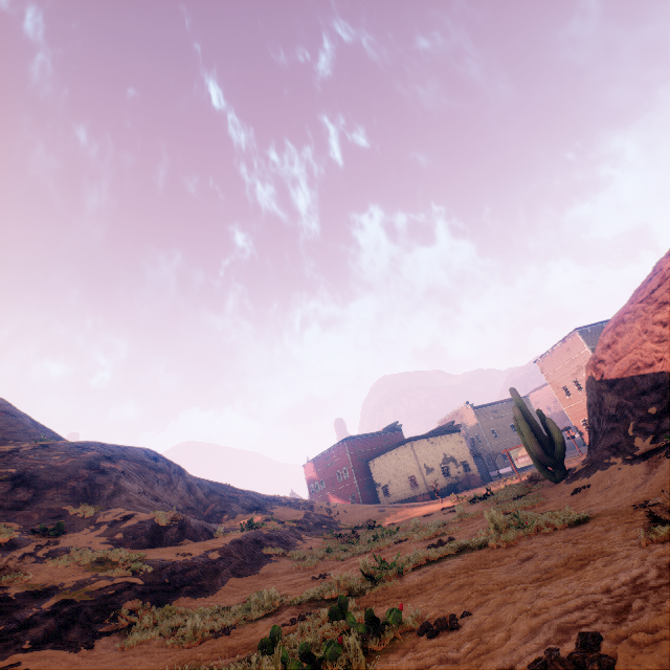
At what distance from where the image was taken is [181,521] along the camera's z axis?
14.7m

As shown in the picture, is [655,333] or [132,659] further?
[655,333]

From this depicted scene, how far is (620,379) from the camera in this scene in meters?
12.4

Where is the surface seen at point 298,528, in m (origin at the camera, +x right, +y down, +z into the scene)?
(-2.32, 12.39, 21.48)

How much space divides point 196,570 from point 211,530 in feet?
24.0

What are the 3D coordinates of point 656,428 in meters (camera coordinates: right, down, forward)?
(8.90, 2.59, 9.26)

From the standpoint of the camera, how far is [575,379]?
35.6 m

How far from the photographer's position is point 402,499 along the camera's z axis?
1716 inches

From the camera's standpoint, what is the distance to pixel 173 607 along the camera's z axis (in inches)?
314

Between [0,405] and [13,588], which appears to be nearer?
[13,588]

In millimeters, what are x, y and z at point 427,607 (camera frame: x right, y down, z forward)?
(1219, 3587, 4406)

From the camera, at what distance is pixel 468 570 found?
18.1 feet

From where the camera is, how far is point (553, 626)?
102 inches

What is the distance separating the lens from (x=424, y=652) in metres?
3.08

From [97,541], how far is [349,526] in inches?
739

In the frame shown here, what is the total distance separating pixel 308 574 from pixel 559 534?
7.28 meters

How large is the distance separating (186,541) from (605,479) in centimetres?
1497

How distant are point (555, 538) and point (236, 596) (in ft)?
26.1

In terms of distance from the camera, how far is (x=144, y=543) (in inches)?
491

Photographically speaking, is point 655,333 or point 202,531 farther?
point 202,531

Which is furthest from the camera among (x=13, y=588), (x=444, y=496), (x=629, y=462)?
(x=444, y=496)

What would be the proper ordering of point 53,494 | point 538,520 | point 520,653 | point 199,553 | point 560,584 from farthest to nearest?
point 53,494 → point 199,553 → point 538,520 → point 560,584 → point 520,653

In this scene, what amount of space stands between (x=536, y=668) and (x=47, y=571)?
479 inches
